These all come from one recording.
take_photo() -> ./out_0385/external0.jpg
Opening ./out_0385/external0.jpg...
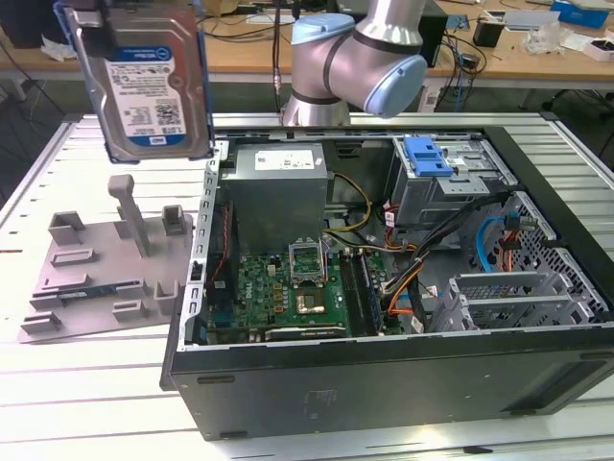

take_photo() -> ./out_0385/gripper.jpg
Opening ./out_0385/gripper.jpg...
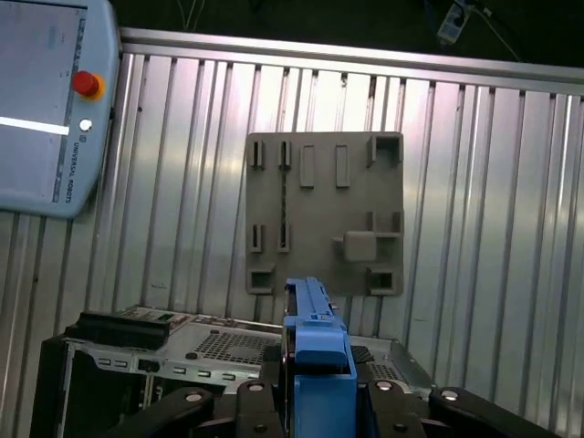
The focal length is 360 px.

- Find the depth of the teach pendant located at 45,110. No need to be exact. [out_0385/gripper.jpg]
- 48 centimeters
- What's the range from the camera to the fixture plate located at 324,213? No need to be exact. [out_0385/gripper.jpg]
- 48 centimeters
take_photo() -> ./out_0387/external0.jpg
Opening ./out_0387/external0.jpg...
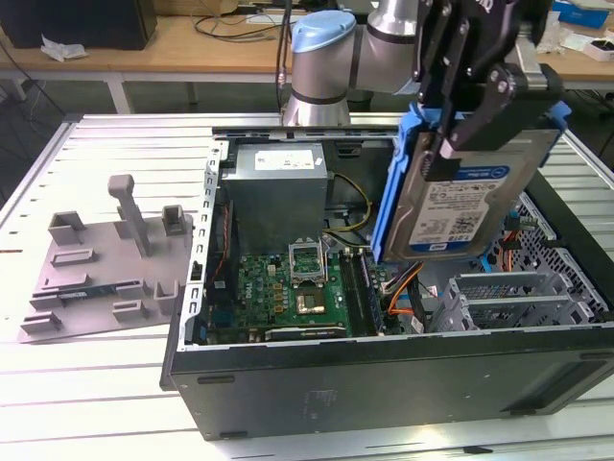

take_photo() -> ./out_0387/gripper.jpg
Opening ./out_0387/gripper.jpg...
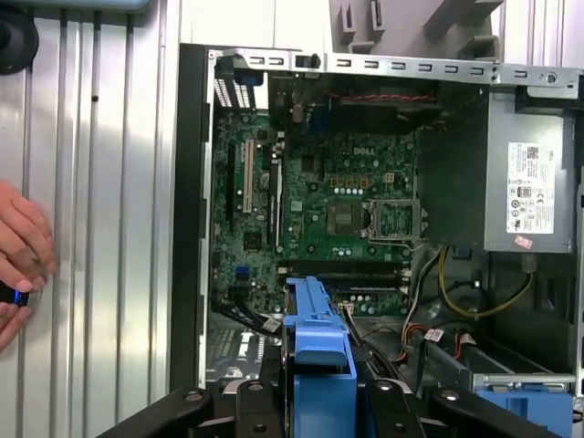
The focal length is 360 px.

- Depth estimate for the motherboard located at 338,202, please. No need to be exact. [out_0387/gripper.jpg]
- 44 centimeters
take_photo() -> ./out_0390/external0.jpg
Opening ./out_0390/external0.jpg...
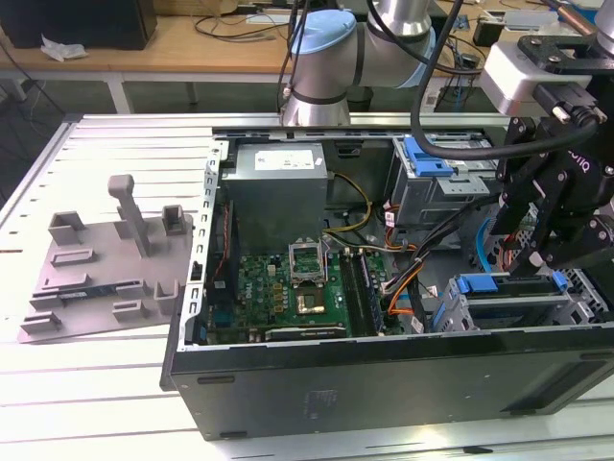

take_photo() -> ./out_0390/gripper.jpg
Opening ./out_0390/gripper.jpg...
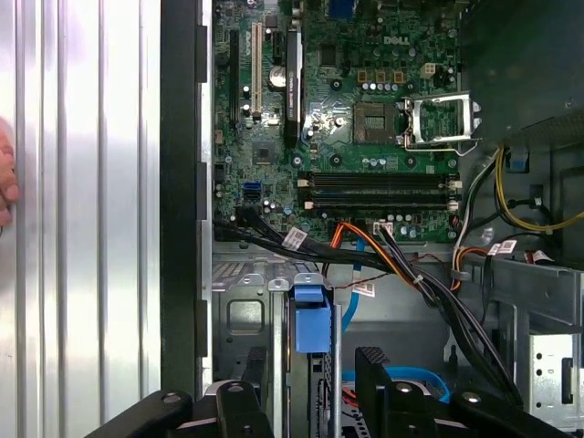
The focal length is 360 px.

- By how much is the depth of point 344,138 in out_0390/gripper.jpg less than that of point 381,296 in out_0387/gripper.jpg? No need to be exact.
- 9 centimeters
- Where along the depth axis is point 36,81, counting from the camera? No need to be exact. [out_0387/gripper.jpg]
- 44 centimeters
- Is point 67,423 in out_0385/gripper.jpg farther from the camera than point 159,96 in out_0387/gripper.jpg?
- no
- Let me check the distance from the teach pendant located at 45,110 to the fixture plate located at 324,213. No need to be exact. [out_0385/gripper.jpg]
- 40 centimeters
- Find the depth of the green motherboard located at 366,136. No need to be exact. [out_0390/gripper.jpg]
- 36 centimeters
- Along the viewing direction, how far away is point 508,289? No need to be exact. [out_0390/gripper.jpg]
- 29 centimeters
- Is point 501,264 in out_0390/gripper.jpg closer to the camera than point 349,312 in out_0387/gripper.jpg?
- yes
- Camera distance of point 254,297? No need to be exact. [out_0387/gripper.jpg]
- 44 centimeters
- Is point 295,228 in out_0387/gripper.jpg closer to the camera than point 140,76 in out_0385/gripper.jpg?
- yes
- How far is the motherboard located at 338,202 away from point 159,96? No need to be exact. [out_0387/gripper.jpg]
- 26 centimeters
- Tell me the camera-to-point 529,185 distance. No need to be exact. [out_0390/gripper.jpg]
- 38 centimeters
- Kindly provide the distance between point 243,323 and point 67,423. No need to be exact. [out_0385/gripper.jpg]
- 21 centimeters
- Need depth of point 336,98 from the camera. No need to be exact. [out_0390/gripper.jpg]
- 36 centimeters
